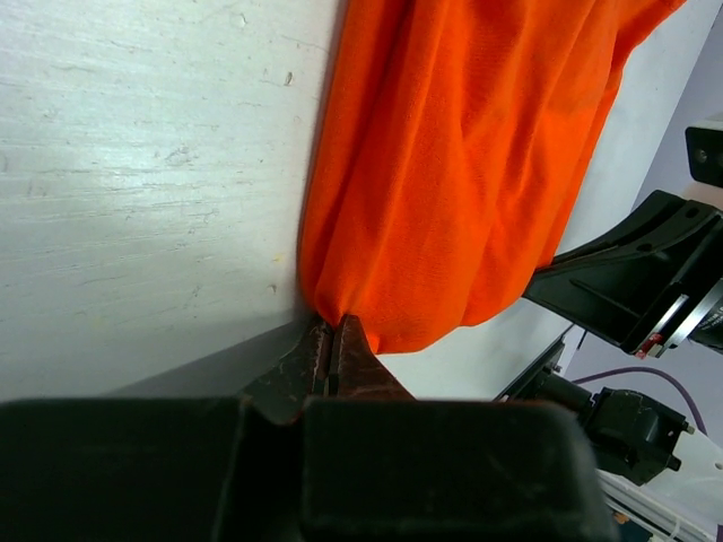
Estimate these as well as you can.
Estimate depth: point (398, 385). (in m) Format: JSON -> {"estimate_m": 0.088}
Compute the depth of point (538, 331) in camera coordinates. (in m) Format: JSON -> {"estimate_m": 0.464}
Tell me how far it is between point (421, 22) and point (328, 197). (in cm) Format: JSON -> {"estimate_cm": 5.1}
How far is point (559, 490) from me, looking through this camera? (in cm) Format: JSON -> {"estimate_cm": 3.0}
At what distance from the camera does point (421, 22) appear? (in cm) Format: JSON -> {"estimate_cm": 11.2}
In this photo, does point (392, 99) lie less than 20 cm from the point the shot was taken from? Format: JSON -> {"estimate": true}
